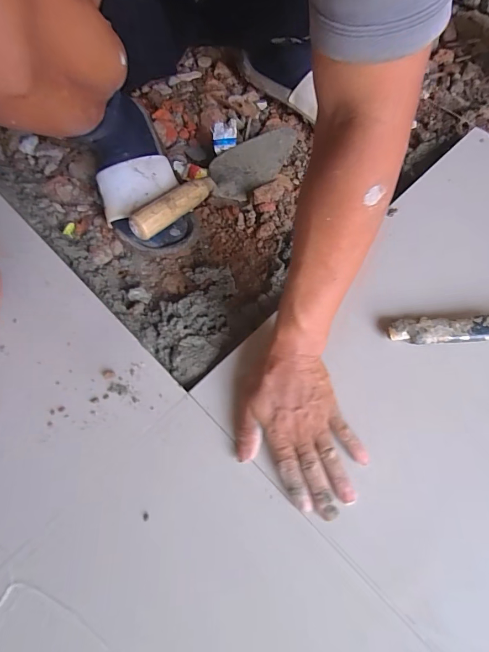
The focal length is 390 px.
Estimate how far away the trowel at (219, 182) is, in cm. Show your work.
Endpoints: (139, 240), (297, 134)
True span ≈ 26.8 cm
Apparent span = sqrt((297 - 139)^2 + (240 - 134)^2) = 190 px
Depth = focal length * true span / apparent span = 390 * 26.8 / 190 = 55.0 cm
